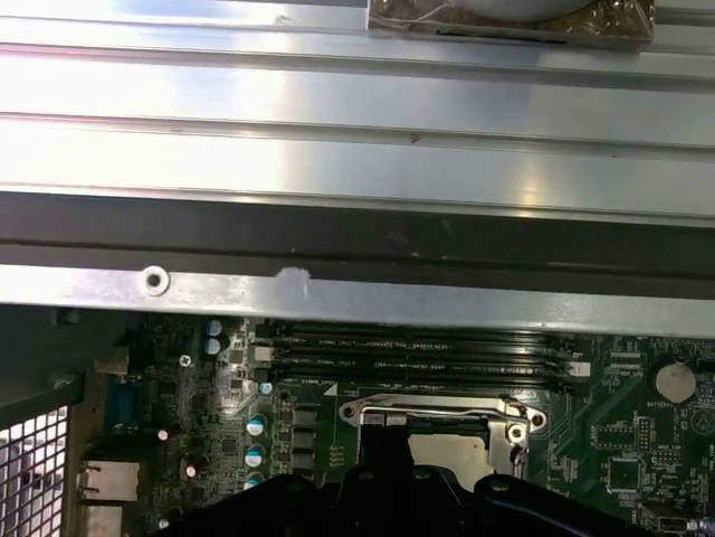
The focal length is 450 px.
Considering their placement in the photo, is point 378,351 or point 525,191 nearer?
point 378,351

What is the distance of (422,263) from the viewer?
2.87 inches

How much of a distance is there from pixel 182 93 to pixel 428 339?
0.193m

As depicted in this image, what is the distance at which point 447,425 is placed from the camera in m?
0.216

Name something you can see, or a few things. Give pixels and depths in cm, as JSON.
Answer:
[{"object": "cpu cover", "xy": [436, 407], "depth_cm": 21.7}]

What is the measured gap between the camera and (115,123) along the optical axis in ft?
0.818

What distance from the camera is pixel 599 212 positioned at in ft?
0.825

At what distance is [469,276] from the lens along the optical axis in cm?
7.3

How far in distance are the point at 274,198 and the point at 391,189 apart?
67 millimetres

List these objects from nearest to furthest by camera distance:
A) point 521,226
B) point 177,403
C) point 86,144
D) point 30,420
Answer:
point 521,226
point 30,420
point 177,403
point 86,144

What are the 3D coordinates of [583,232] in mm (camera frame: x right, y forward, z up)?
(38, 72, 7)

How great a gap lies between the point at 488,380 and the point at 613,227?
160 millimetres

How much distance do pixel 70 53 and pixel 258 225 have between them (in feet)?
0.843

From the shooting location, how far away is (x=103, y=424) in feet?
0.670

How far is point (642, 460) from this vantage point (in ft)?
0.721

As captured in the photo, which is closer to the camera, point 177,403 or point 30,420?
point 30,420

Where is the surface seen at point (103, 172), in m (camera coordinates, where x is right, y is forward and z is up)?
(-0.143, 0.249, 0.057)

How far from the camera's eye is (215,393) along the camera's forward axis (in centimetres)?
21.9
